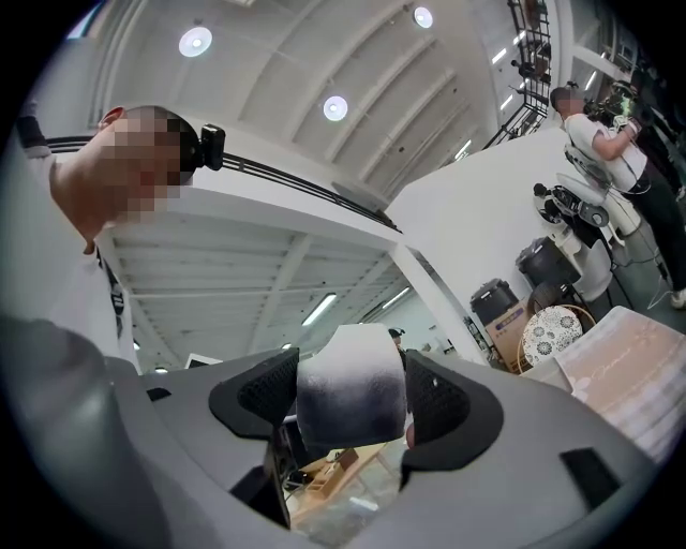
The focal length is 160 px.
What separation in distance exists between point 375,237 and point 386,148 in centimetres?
454.0

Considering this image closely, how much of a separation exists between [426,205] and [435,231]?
56.5 cm

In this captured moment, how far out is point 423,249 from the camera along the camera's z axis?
2.916m

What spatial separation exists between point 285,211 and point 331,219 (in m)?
0.443

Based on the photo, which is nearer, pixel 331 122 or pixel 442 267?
pixel 442 267

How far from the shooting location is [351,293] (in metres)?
3.650

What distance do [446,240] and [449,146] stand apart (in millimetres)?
5837

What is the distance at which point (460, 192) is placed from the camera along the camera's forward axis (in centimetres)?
238.4

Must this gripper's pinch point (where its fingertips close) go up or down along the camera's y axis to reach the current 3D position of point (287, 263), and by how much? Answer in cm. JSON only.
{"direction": "up", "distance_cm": 16.9}

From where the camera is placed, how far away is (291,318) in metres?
3.218

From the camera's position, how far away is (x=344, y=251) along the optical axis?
233.3cm

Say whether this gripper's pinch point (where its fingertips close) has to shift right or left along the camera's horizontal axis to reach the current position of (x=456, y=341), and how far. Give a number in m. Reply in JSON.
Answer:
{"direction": "right", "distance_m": 1.340}

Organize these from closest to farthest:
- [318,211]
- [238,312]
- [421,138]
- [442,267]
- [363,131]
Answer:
[318,211] < [238,312] < [442,267] < [363,131] < [421,138]

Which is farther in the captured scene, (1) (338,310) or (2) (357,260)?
(1) (338,310)

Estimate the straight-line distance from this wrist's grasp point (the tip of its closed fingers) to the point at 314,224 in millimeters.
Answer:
1366

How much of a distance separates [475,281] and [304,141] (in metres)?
5.093

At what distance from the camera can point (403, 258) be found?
7.593 ft

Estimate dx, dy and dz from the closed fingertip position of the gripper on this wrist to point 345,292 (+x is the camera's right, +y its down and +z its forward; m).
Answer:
(-0.047, 0.359, 3.399)

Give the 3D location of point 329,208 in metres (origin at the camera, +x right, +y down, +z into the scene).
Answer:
(-0.190, -0.663, 1.583)

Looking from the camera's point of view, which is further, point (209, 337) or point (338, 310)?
point (338, 310)

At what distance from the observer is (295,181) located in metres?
1.971

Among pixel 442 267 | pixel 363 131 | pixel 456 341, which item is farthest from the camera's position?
pixel 363 131

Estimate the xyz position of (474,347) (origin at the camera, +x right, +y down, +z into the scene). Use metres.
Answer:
(1.507, 0.893, 1.547)

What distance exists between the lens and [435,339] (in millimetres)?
4698

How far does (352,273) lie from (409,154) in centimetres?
535.0

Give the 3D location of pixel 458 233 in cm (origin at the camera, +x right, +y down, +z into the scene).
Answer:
(190.9, -69.7, 245.8)

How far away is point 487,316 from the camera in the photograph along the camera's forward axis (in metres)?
1.613
